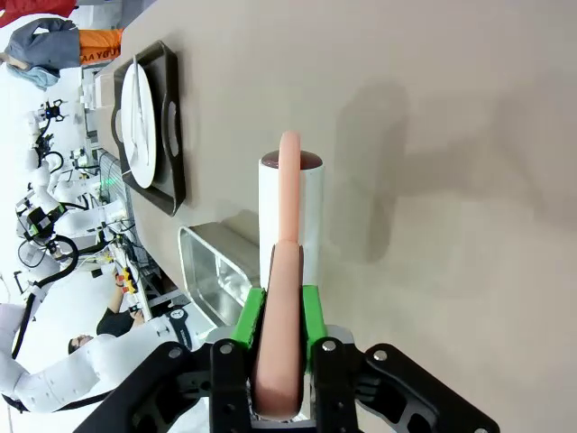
Q: what depth is the spot at pixel 309,207 at
Answer in a sentence.
A: The spot at pixel 309,207 lies at roughly 20.7 centimetres from the camera.
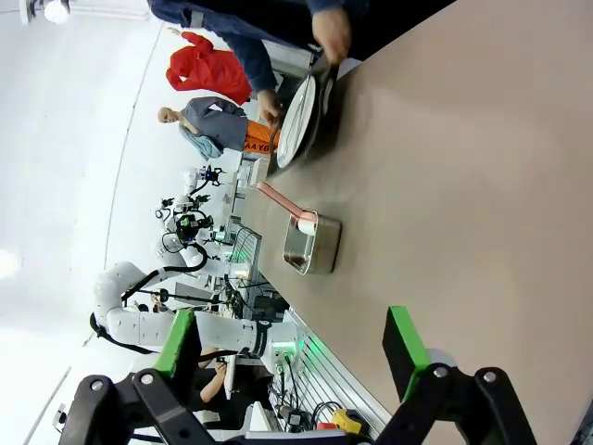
Q: what depth is the spot at pixel 55,234 at
Answer in a sentence.
A: The spot at pixel 55,234 lies at roughly 369.1 centimetres from the camera.
